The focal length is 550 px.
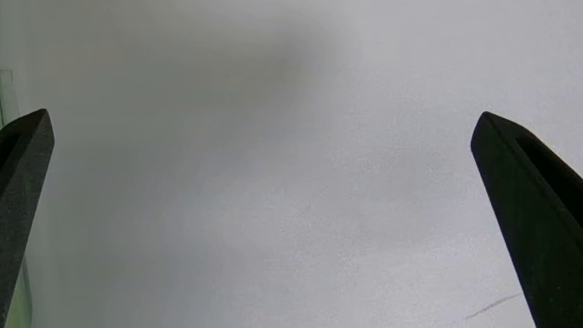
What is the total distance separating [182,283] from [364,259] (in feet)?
0.259

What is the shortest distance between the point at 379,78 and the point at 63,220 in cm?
14.8

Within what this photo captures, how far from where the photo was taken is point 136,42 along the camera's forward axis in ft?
0.740

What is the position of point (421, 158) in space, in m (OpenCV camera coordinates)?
(0.053, -0.002, 0.239)

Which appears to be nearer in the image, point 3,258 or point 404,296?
point 3,258

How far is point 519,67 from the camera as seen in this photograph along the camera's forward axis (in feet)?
0.783

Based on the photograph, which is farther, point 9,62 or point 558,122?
point 558,122

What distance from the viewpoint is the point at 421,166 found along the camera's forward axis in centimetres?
24.0

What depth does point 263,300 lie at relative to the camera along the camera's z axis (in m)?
0.241

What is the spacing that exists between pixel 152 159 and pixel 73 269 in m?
0.061

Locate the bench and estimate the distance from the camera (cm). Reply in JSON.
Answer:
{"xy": [260, 313], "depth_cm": 24.2}

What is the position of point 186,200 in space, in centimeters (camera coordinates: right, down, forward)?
(-4.6, 1.6, 23.4)

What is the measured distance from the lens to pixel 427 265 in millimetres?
244

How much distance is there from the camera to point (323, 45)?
0.232 m

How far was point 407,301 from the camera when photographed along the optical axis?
246 mm

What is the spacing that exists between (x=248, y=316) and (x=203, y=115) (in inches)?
3.52

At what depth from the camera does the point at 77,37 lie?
0.733ft

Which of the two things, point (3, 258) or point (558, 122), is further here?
point (558, 122)
